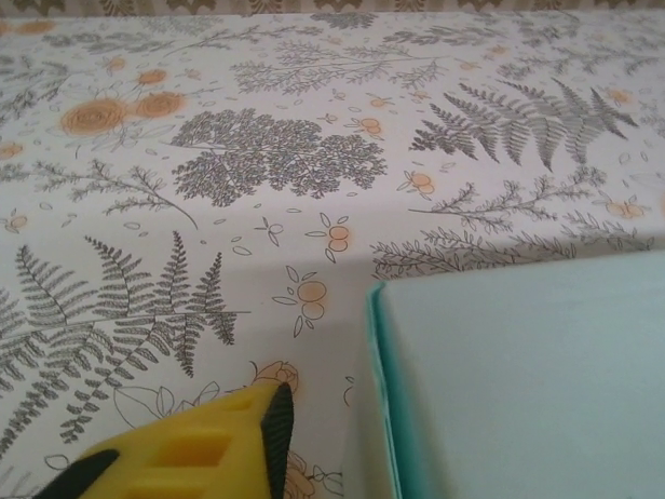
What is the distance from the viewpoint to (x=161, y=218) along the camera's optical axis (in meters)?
0.217

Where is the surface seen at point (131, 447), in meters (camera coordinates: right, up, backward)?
(-0.031, -0.031, -0.065)

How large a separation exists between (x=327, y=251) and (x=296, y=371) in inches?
2.44

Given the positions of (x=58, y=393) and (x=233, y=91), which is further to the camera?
(x=233, y=91)

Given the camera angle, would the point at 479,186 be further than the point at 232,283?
Yes

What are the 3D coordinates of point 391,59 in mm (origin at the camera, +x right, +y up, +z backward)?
(46, 147, -325)

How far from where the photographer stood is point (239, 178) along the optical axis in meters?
0.236

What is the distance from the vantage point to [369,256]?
0.203 meters

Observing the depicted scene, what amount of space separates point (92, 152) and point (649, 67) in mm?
407

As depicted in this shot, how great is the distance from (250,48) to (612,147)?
10.63 inches

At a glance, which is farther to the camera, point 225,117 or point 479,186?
point 225,117

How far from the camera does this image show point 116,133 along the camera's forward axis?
0.859 feet

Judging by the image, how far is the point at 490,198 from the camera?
22.9 cm

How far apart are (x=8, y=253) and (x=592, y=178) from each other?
31.2 cm

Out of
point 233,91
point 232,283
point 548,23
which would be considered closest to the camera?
point 232,283

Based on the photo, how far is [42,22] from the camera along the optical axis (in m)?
0.360

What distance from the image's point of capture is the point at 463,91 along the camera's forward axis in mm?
297

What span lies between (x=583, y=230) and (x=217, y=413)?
208 mm

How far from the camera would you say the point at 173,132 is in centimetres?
26.3

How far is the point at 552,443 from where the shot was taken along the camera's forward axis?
64 millimetres

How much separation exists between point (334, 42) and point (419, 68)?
0.076 metres

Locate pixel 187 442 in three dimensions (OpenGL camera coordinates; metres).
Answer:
(-0.025, -0.033, -0.072)

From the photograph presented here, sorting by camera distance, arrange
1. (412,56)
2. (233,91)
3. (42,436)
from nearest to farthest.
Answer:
(42,436) → (233,91) → (412,56)
